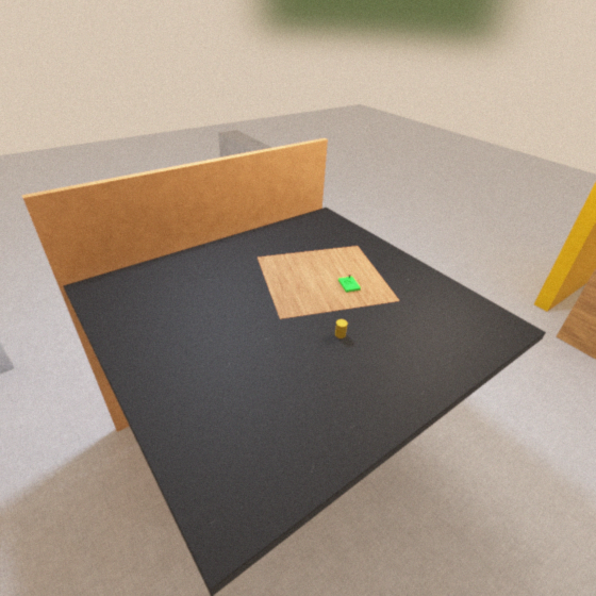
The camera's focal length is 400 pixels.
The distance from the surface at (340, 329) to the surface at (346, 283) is 0.241 m.
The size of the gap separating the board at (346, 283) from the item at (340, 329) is 0.173 m.
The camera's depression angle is 38°.
